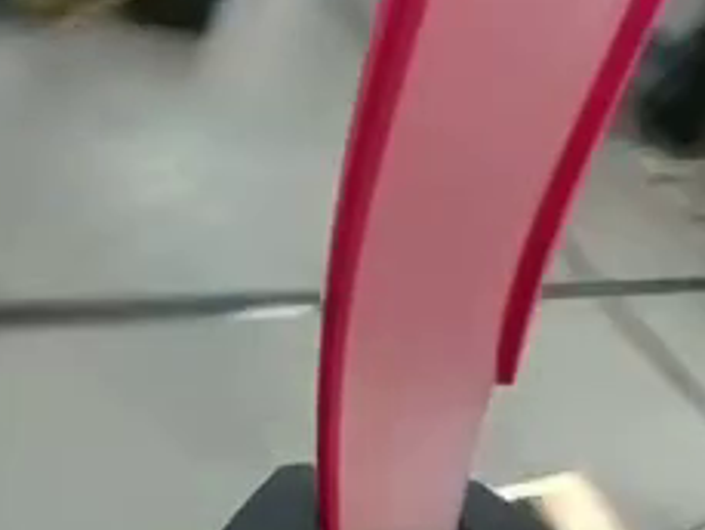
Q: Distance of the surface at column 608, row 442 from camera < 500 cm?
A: Yes
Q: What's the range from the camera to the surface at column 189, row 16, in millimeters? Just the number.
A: 3379
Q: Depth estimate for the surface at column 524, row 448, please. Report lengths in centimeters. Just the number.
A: 247.0
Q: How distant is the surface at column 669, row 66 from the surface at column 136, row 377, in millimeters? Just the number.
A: 3099
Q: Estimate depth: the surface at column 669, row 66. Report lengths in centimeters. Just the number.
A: 434.7
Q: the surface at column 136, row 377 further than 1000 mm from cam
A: Yes
